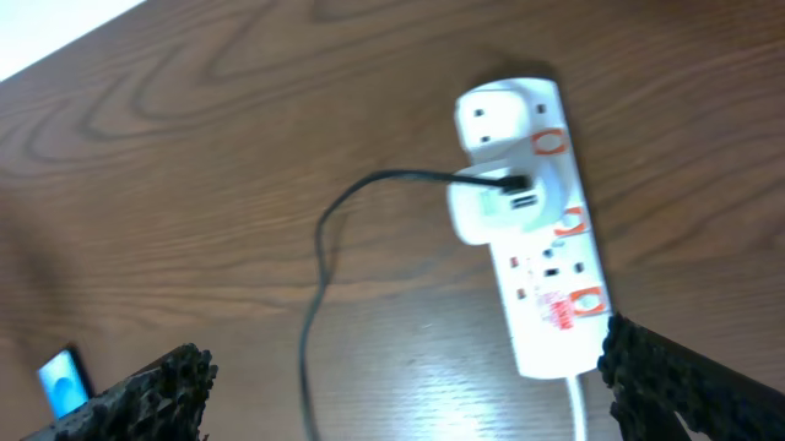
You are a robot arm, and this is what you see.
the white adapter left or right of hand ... right
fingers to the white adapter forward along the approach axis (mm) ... 146
